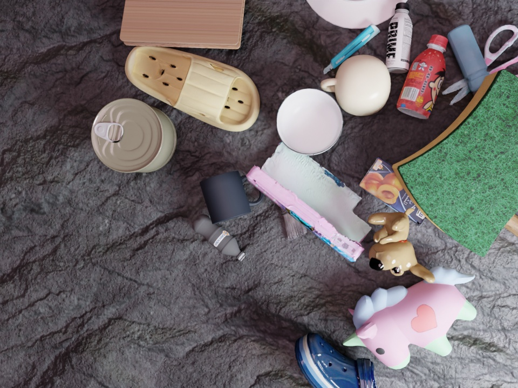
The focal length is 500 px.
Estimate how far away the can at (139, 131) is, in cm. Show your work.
Opposite edges: (91, 135), (176, 135)
Real size ≈ 15.3 cm
Size in pixels = 176 - 91 = 85 px
Distance from the camera = focal length * real size / size in pixels = 500 * 15.3 / 85 = 90.0 cm
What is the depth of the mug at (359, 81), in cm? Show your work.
Opposite edges: (383, 62), (339, 106)
Real size ≈ 10.5 cm
Size in pixels = sqrt((383 - 339)^2 + (106 - 62)^2) = 62 px
Distance from the camera = focal length * real size / size in pixels = 500 * 10.5 / 62 = 84.7 cm
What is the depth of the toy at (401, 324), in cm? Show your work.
Opposite edges: (343, 345), (466, 299)
Real size ≈ 22.2 cm
Size in pixels = sqrt((466 - 343)^2 + (345 - 299)^2) = 131 px
Distance from the camera = focal length * real size / size in pixels = 500 * 22.2 / 131 = 84.7 cm
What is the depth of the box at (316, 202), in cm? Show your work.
Opposite edges: (253, 166), (361, 253)
Real size ≈ 23.8 cm
Size in pixels = sqrt((361 - 253)^2 + (253 - 166)^2) = 139 px
Distance from the camera = focal length * real size / size in pixels = 500 * 23.8 / 139 = 85.6 cm
